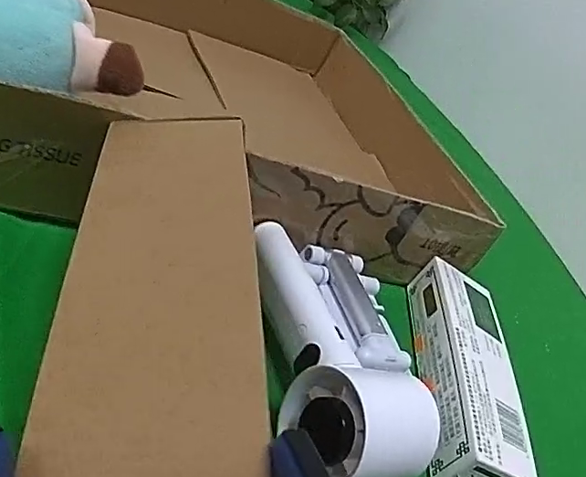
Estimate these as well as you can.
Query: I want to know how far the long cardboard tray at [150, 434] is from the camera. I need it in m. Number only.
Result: 0.118
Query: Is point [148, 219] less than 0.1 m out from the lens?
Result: No.
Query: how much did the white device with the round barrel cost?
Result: can't tell, since nothing in the photo shows its price.
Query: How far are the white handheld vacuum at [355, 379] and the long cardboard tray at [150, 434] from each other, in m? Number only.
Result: 0.127
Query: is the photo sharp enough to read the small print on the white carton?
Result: no, the image is too soft and grainy to make out the small print.
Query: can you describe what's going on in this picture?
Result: a big open cardboard box sits on a green surface, with part of a light blue soft toy at its upper left. in front of it are a long plain brown cardboard piece, a white gadget with a handle and a round barrel, and a white printed carton. there's a bit of a green plant and a pale wall at the top.
